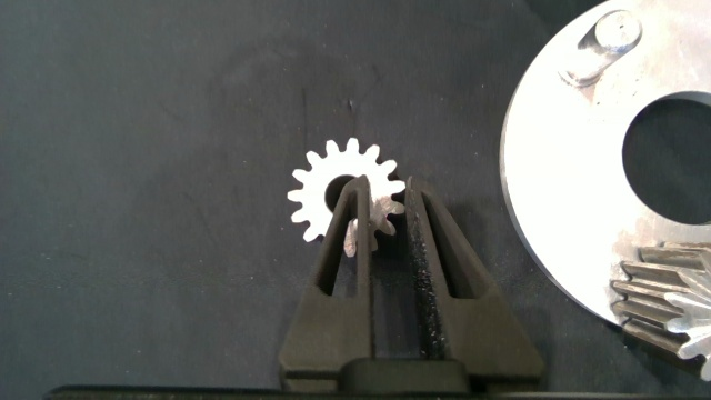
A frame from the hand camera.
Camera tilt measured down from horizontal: 83°
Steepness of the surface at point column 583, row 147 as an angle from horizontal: 0°
